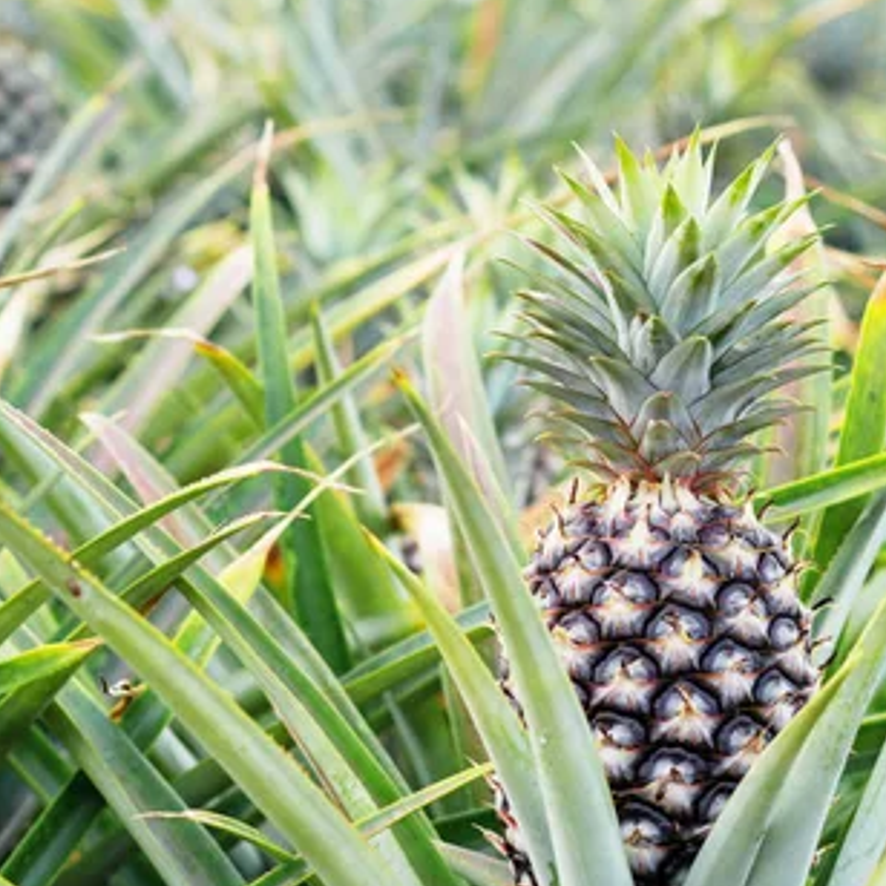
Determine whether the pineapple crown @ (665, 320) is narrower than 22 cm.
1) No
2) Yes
2) Yes
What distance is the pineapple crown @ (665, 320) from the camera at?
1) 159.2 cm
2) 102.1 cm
2) 102.1 cm
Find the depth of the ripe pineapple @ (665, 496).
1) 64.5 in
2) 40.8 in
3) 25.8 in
2) 40.8 in
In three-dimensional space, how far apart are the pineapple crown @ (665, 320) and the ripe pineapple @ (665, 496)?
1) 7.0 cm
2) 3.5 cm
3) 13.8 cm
1) 7.0 cm
